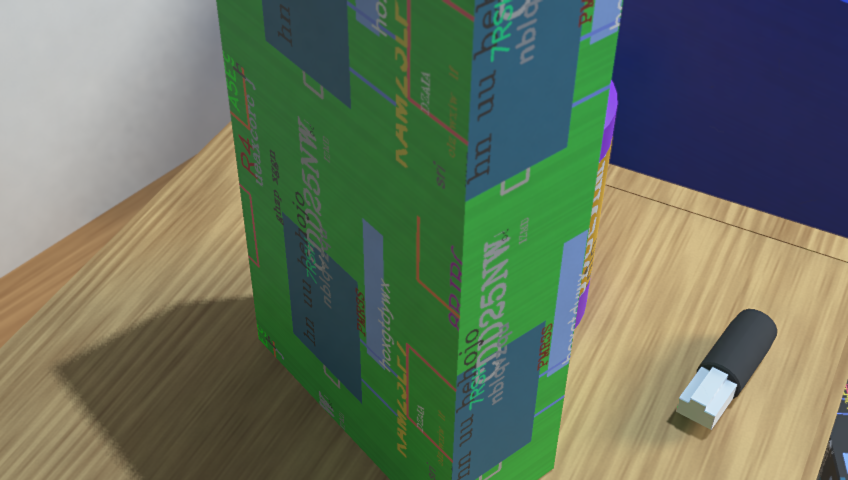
Which has more distance from the camera: the surface at [219, 77] or the plug at [727, 367]?
The surface at [219, 77]
Can you estimate how far the surface at [169, 56] is from the plug at [727, 367], in inches?
Roughly 24 inches
What depth would a depth sensor at the camera report for the surface at [717, 80], in inches?
Roughly 29 inches
How far does the surface at [162, 459] lie from the point of view of this shot, in inches?
Roughly 14 inches
